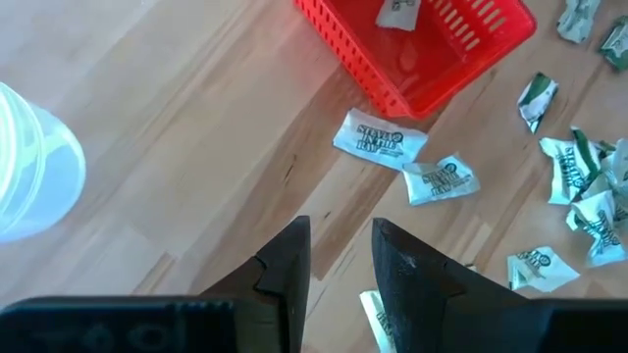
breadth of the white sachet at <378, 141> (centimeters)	3.0
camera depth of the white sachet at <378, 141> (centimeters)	23.5
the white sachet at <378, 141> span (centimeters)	6.0
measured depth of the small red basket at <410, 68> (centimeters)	25.2
